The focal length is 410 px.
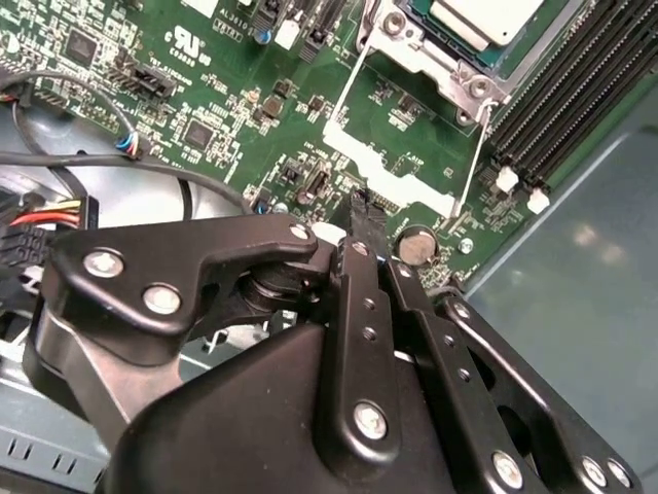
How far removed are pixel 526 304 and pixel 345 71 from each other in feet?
0.483

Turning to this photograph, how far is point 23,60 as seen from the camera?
173 mm

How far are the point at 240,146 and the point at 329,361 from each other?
0.465 feet

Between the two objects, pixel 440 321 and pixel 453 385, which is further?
pixel 440 321

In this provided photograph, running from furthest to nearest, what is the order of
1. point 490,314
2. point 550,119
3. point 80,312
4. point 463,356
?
point 490,314 > point 550,119 > point 463,356 > point 80,312

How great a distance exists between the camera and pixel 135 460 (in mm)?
50

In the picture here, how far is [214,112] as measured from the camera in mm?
185

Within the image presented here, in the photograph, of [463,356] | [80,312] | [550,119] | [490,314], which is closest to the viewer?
[80,312]

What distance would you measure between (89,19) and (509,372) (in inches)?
7.96

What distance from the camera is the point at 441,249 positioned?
0.221m

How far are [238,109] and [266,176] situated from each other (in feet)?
0.111

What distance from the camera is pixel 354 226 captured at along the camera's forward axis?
141 mm

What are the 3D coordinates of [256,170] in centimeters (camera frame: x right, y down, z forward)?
(-3.5, -3.6, 19.9)

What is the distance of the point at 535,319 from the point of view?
0.214m

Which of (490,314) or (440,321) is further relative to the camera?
(490,314)

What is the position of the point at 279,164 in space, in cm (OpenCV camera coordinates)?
(-2.4, -3.9, 19.7)

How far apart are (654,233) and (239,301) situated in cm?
17.2

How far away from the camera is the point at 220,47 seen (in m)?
0.172

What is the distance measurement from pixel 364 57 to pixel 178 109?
8.7 centimetres

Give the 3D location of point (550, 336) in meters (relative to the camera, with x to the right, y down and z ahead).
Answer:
(0.119, 0.049, 0.216)

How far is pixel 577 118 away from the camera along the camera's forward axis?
18.6cm

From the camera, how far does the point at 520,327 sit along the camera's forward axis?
0.714ft

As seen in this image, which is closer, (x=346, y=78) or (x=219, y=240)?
(x=219, y=240)
